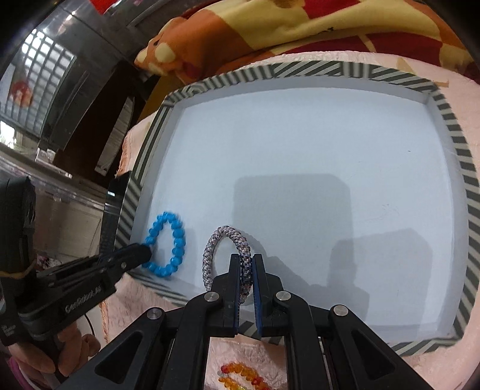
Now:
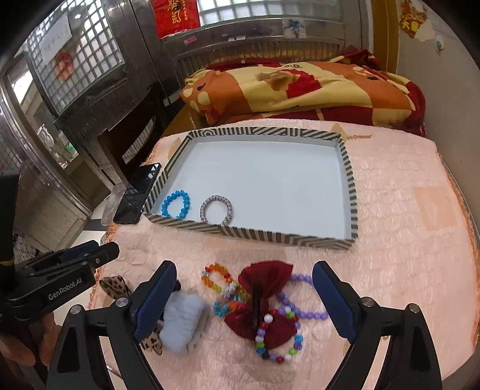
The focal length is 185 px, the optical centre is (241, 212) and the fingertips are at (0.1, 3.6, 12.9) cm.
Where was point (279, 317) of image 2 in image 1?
out of view
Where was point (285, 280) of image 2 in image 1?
out of view
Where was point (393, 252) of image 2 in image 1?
out of view
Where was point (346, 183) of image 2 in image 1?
[459, 186]
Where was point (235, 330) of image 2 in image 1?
out of view
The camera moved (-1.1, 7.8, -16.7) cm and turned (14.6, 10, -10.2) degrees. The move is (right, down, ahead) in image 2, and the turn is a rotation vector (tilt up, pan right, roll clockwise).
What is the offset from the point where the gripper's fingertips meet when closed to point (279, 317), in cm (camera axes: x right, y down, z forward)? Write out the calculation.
Match in image 1: out of view, so can't triangulate
Depth by eye ≈ 17.6 cm
Right of the camera ≈ 4.1 cm
Down from the camera ≈ 11.4 cm
From the fingertips = (right, down, depth) - fingertips = (4.1, 11.4, 17.6) - (0.1, 3.6, 12.9) = (4.0, 7.8, 4.7) cm
Between the fingers? no
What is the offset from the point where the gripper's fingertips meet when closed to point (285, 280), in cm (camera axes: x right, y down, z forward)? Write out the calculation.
Match in image 1: out of view, so can't triangulate
Depth by eye ≈ 18.3 cm
Right of the camera ≈ 4.6 cm
Down from the camera ≈ 7.2 cm
From the fingertips = (right, down, depth) - fingertips = (4.6, 7.2, 18.3) - (0.1, 3.6, 12.9) = (4.5, 3.6, 5.4) cm
Between the fingers? no
